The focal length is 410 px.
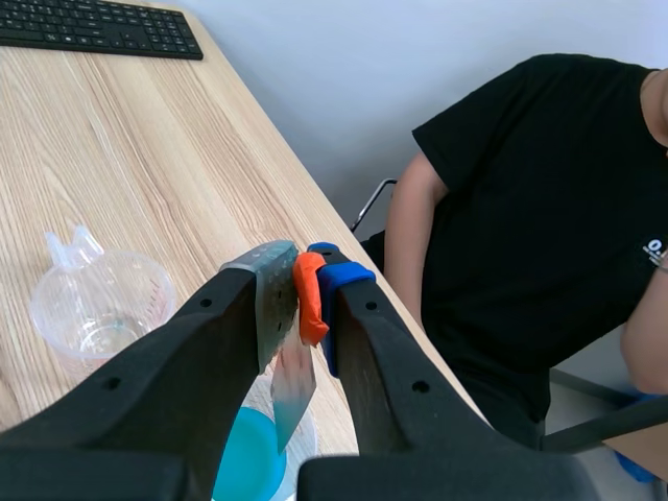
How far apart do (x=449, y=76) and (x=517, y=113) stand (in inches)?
9.07

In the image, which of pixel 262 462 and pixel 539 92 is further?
pixel 539 92

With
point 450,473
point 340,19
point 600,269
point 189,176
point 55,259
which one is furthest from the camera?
point 340,19

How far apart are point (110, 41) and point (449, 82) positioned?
0.591 m

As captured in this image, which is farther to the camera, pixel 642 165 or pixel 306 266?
pixel 642 165

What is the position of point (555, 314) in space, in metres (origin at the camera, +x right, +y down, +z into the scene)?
(0.337, 0.104, 0.635)

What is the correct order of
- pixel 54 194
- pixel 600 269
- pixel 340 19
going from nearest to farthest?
pixel 54 194 < pixel 600 269 < pixel 340 19

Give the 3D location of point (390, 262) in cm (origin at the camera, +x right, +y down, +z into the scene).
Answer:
(8.8, 2.5, 71.7)

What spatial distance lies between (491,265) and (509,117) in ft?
0.752

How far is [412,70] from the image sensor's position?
0.791m

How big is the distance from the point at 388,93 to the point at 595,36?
1.237ft

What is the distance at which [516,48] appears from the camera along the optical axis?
0.744m

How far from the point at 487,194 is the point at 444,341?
0.857 feet

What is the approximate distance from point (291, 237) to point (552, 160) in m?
0.393

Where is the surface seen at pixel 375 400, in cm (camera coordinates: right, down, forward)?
(0.6, 2.7, 7.2)

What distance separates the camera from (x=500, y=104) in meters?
0.624

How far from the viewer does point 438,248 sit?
0.704 m

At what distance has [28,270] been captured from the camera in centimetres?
37.2

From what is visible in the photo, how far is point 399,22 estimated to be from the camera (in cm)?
72.9

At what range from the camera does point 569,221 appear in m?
0.588

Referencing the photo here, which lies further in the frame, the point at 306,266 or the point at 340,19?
the point at 340,19

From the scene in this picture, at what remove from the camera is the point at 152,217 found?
46.0cm

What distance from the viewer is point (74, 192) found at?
1.434 ft
